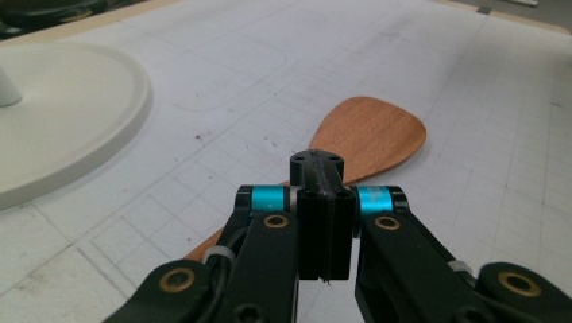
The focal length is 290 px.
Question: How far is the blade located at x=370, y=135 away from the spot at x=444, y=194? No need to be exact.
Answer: About 69 mm

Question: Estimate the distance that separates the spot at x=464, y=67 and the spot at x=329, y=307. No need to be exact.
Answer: About 319 mm

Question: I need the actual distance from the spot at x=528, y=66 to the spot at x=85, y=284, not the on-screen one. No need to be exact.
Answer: About 472 mm

